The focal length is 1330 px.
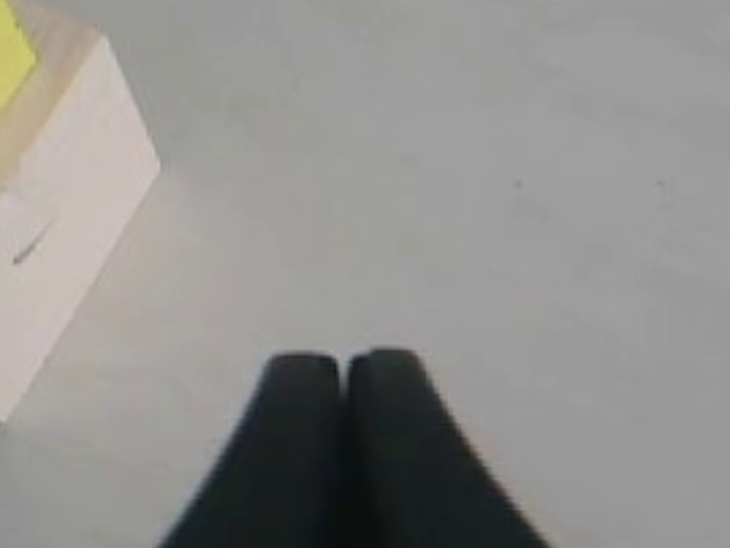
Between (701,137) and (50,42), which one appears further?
(701,137)

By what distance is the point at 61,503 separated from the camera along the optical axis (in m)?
0.34

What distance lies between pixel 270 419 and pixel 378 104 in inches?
10.87

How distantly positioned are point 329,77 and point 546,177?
6.8 centimetres

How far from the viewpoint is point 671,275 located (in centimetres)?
35.4

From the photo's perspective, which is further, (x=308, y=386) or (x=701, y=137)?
(x=701, y=137)

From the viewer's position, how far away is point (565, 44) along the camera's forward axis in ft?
1.24

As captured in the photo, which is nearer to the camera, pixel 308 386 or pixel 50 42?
pixel 308 386

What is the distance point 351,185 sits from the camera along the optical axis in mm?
367

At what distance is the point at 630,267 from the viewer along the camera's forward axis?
355mm

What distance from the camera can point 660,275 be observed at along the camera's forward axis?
1.161ft

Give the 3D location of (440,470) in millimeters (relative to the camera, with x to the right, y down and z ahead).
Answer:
(5, 13, 96)

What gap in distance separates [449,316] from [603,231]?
0.155 feet

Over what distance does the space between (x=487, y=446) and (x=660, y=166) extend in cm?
8.9

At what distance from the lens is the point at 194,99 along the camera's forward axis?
378mm

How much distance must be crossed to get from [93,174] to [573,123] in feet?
0.43

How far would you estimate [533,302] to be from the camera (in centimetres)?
35.4

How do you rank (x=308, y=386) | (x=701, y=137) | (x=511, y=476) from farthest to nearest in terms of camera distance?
(x=701, y=137), (x=511, y=476), (x=308, y=386)

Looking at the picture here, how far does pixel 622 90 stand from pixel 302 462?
0.29 m

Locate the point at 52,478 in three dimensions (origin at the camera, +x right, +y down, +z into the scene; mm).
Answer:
(-79, 51, 347)

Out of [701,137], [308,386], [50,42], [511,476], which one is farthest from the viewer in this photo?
[701,137]

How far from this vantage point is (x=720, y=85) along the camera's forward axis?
0.37 metres

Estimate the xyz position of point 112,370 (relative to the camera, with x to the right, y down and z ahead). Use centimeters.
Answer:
(-6.6, 2.5, 35.4)
